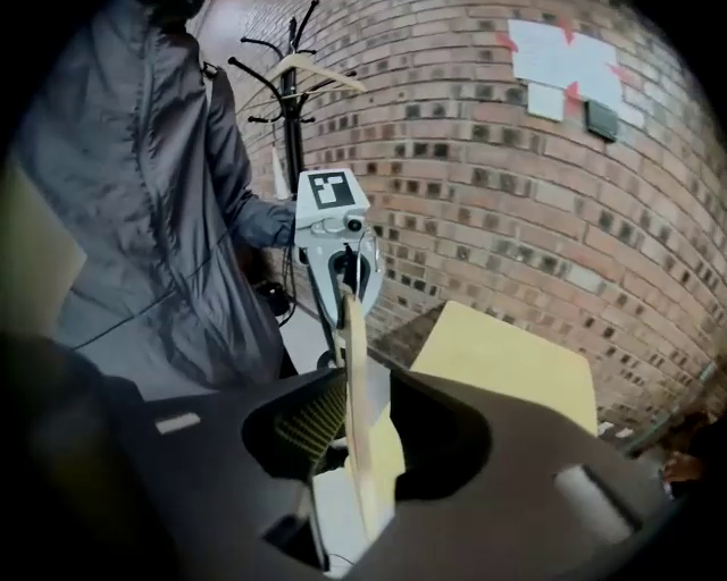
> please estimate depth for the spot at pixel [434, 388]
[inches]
2.7 inches.
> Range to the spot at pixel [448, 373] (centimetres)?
38.1 centimetres.
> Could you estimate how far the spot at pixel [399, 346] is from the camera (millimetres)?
962 millimetres.
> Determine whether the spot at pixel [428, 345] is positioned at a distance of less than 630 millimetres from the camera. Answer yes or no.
Yes.
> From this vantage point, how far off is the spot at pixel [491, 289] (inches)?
19.6 inches.
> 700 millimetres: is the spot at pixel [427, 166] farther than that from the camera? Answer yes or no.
No.
